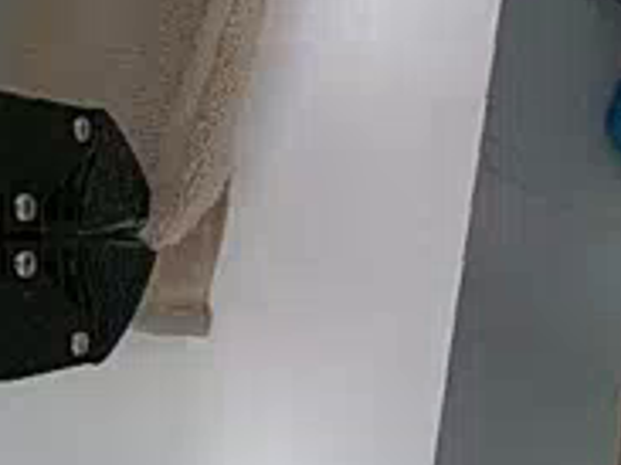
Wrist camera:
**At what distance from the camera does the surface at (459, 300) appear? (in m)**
In camera coordinates, the surface at (459, 300) has a depth of 1.64 m.

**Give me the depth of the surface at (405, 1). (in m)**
The distance from the camera to the surface at (405, 1) comes out to 0.50 m.

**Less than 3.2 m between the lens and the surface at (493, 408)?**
yes

